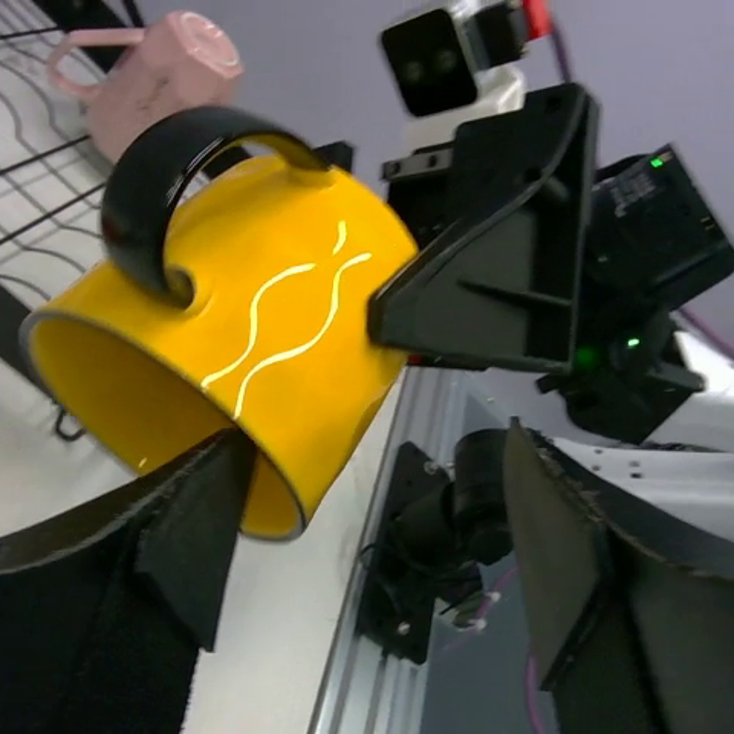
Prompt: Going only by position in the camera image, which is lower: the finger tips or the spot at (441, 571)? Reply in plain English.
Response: The spot at (441, 571) is lower in the camera image.

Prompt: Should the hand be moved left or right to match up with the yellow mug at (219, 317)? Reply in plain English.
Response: Should be left.

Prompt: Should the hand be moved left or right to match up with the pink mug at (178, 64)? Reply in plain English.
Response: Should be left.

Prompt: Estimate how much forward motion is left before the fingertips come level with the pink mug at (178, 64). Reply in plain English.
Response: 0.353 m more.

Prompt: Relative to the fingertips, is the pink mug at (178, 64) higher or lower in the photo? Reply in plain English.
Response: The pink mug at (178, 64) is higher in the photo.

